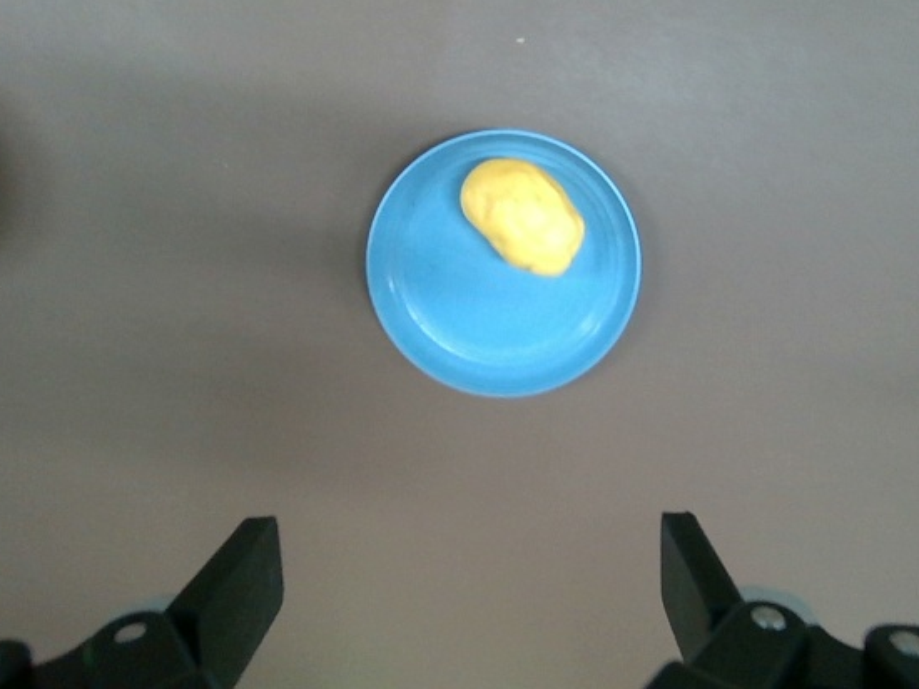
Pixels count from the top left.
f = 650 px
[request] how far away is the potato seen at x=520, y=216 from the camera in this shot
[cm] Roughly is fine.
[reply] 42 cm.
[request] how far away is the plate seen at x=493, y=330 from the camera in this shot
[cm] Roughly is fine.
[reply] 49 cm.
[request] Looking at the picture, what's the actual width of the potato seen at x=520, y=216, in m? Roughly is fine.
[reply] 0.06 m.
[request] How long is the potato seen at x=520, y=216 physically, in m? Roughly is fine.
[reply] 0.09 m.
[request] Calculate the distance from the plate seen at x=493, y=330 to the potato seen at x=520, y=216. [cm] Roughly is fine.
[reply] 11 cm.
